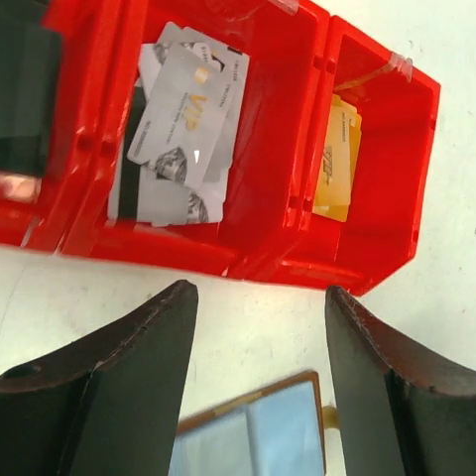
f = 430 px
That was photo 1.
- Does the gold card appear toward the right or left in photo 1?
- right
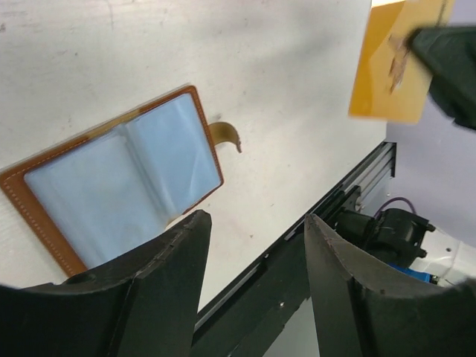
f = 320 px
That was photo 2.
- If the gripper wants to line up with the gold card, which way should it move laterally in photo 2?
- right
